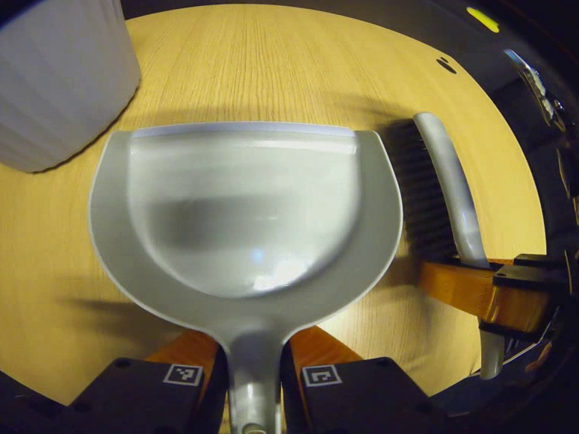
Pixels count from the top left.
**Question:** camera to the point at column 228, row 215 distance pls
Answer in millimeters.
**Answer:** Approximately 146 millimeters.

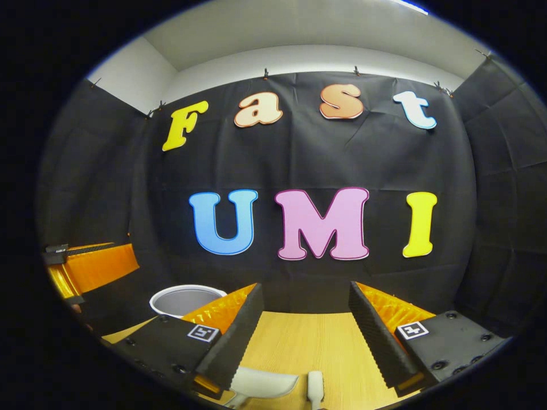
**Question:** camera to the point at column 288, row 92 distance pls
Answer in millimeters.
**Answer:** Approximately 588 millimeters.

